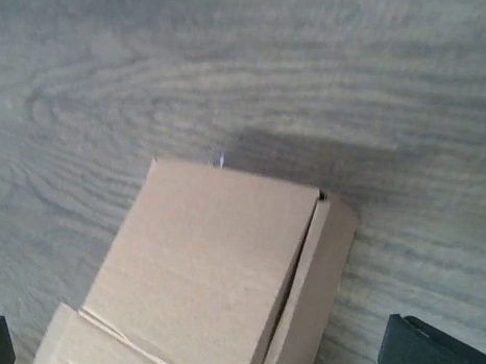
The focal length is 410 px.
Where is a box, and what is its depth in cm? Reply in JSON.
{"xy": [204, 313], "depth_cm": 18.8}
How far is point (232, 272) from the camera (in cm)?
19.0
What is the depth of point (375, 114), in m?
0.238
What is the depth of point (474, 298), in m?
0.193
